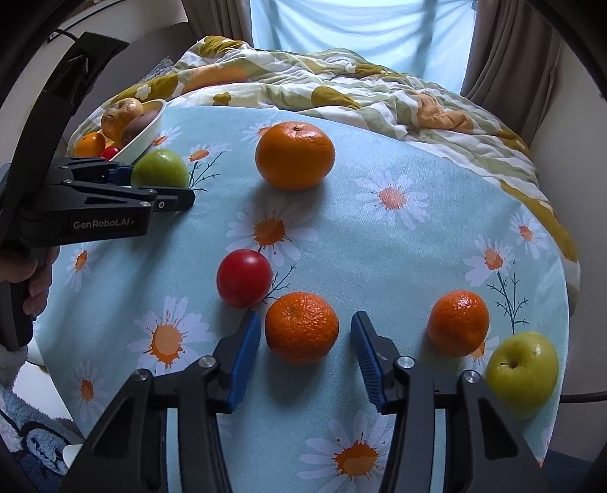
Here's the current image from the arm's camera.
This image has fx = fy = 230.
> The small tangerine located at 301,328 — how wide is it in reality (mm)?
Around 34 millimeters.
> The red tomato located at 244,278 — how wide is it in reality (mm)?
Around 30 millimeters.
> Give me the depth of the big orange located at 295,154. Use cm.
Around 14.0 centimeters.
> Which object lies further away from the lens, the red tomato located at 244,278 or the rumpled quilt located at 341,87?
The rumpled quilt.
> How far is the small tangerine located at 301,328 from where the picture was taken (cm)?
Around 9.7 centimeters.
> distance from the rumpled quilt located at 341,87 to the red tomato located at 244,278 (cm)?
Around 85.0 centimeters.
